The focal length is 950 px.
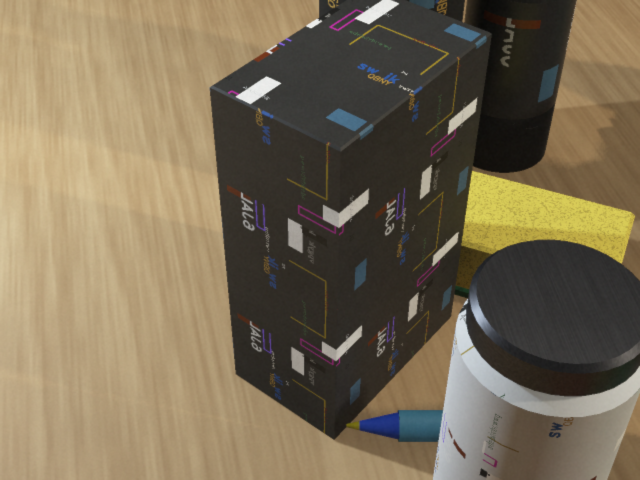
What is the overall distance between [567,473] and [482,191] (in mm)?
221

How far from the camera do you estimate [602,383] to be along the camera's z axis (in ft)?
0.93

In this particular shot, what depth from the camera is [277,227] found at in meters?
0.37

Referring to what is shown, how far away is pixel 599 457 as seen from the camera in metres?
0.31

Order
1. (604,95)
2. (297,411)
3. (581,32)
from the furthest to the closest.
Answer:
(581,32), (604,95), (297,411)

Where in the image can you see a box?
[346, 199]

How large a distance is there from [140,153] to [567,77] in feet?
0.97

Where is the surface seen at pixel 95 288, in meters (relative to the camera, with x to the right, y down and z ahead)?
(-0.120, 0.026, 0.508)

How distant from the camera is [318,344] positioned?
0.40 metres

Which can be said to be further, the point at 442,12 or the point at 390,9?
the point at 442,12

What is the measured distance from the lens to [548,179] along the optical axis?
57.6cm

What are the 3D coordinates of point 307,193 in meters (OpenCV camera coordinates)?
(-0.005, -0.017, 0.347)

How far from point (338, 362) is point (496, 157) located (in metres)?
0.22

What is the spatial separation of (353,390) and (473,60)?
15.6cm

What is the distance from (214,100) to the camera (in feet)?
1.16

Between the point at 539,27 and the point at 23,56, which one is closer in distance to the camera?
the point at 539,27

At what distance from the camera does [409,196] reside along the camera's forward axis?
0.38 metres

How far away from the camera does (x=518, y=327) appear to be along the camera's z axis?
0.951 ft
